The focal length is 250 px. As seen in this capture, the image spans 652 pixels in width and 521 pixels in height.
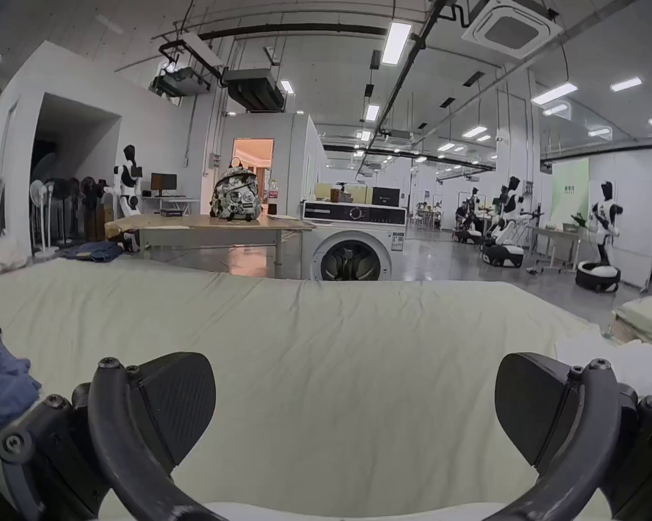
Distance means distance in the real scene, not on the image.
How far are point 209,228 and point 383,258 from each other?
3.078 feet

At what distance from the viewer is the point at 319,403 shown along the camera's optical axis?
342 millimetres

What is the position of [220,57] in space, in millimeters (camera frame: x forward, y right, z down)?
(4460, -2782, -4812)

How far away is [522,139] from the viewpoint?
15.166ft

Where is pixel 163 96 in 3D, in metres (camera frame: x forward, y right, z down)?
(4.510, -4.200, -3.853)

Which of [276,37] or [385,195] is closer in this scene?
[276,37]

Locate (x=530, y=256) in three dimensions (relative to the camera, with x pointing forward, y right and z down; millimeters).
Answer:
(4128, 4297, 45)

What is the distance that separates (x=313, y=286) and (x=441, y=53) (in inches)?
277.19

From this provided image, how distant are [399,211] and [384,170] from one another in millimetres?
6909

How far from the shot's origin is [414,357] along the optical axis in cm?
45.0

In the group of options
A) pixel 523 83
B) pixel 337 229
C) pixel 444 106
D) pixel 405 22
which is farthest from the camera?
pixel 444 106

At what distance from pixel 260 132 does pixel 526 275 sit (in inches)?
263.61

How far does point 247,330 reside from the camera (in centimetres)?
53.3

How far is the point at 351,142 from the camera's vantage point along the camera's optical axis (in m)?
7.811

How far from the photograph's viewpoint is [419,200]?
7.318 meters

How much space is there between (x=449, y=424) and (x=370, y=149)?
325.46 inches

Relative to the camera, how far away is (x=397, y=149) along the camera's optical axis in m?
7.410

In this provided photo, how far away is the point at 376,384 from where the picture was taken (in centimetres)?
38.2

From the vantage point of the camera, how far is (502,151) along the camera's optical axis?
5.095 meters

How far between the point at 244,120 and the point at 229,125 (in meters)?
0.429

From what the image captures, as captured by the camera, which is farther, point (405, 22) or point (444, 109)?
point (444, 109)

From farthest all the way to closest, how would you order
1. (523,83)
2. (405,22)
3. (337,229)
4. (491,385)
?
1. (523,83)
2. (405,22)
3. (337,229)
4. (491,385)

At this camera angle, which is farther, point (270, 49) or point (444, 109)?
point (444, 109)
